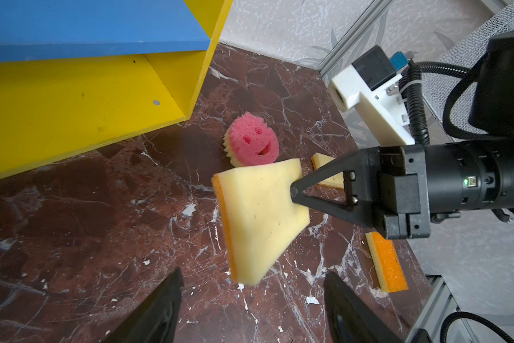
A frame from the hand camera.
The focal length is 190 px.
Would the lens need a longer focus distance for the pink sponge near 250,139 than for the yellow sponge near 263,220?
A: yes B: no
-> A
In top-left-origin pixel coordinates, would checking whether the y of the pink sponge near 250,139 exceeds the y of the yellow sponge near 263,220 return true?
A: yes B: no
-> B
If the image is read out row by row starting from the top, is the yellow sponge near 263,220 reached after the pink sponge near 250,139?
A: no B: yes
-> B
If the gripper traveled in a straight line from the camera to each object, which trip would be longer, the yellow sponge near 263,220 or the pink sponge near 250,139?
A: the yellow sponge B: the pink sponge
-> B
